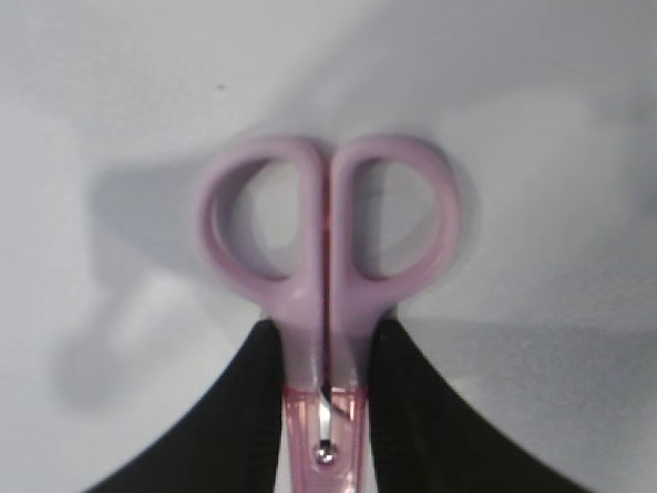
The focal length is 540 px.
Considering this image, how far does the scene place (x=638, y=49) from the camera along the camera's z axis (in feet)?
0.312

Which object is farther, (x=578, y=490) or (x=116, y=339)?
(x=116, y=339)

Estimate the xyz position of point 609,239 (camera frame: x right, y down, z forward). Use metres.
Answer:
(0.055, -0.001, 0.108)

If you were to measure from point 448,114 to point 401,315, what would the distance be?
0.042 meters

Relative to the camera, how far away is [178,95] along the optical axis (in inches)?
3.99

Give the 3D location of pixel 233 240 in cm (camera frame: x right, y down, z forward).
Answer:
(-1.9, -0.1, 11.0)

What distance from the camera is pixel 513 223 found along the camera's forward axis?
107 millimetres

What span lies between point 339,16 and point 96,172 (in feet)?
0.183

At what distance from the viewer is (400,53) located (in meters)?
0.097

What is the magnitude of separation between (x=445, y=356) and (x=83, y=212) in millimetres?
81

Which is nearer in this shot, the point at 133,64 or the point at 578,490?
the point at 578,490

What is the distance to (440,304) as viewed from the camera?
11.3 cm

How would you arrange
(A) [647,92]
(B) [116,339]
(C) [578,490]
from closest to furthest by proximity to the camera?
(C) [578,490]
(A) [647,92]
(B) [116,339]

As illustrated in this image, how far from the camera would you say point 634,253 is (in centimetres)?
10.8

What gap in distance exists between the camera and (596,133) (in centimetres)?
10.1

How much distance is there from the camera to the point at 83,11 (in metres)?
0.097

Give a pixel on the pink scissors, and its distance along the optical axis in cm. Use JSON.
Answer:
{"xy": [328, 237], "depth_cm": 10.8}

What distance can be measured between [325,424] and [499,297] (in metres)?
0.046
